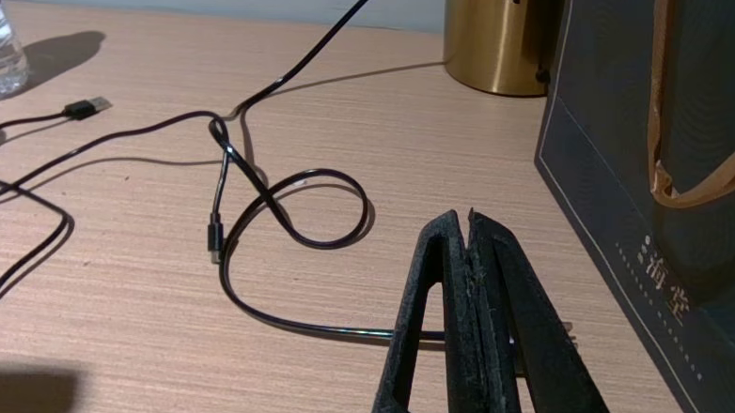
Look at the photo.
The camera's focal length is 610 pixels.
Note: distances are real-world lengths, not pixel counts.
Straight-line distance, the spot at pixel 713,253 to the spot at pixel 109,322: 288 millimetres.
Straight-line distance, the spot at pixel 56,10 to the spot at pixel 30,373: 475 millimetres.
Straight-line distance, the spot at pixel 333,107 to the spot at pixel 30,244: 232 millimetres.
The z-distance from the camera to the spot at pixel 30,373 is 295 millimetres.
